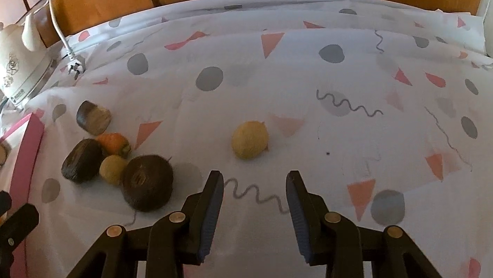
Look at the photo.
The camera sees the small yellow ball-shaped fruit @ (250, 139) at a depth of 15 cm.
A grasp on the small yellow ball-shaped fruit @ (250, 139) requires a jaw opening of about 3 cm.
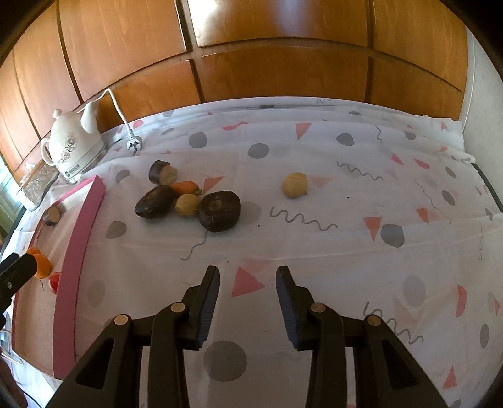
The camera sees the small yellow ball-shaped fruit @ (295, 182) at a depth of 19 cm.
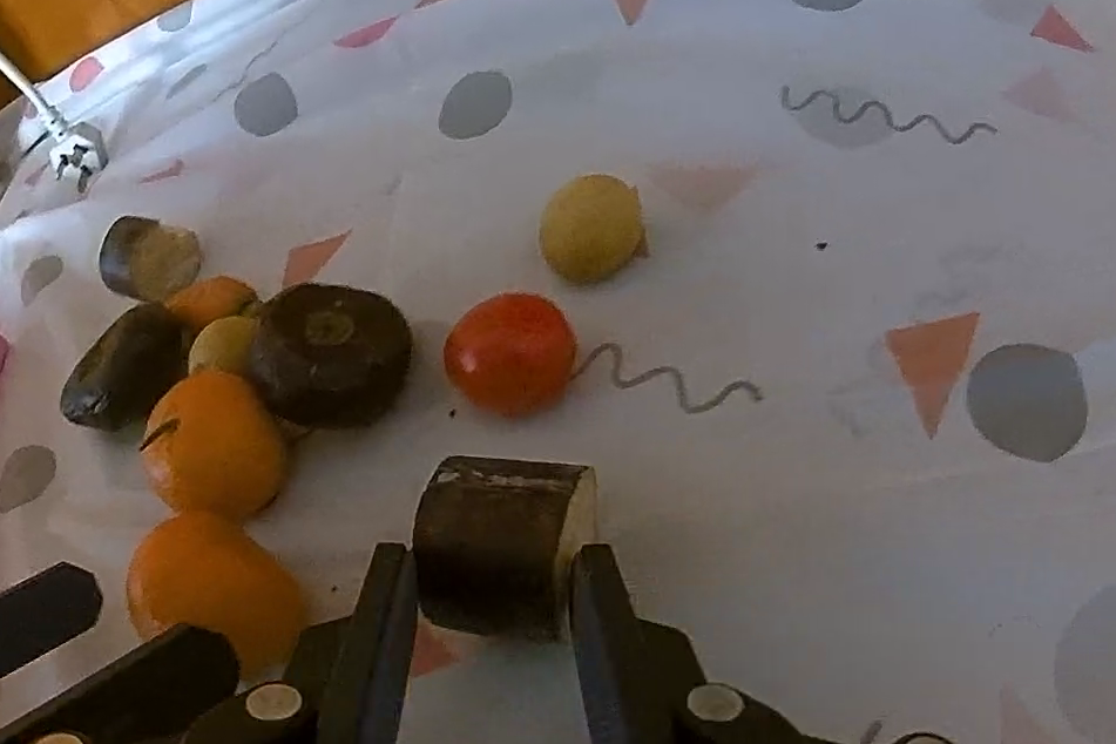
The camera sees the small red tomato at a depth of 16 cm.
